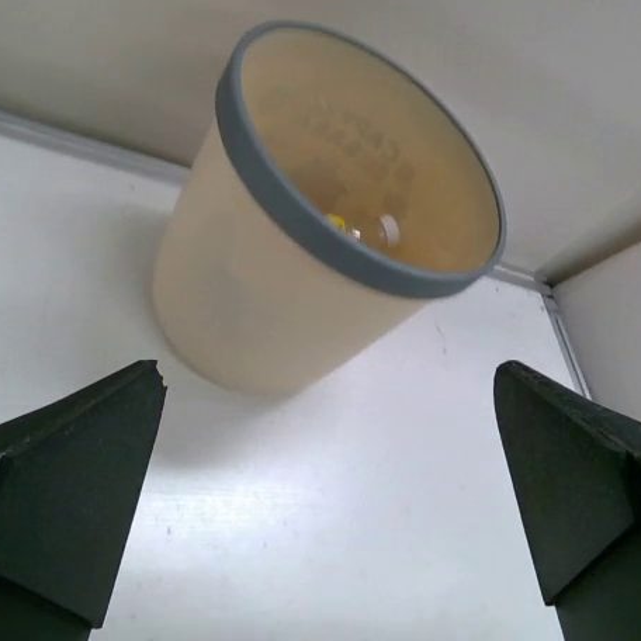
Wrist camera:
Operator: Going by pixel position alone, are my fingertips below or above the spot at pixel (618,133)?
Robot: below
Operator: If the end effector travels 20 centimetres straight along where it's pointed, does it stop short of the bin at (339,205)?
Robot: yep
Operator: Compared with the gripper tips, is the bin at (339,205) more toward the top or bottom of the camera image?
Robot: top
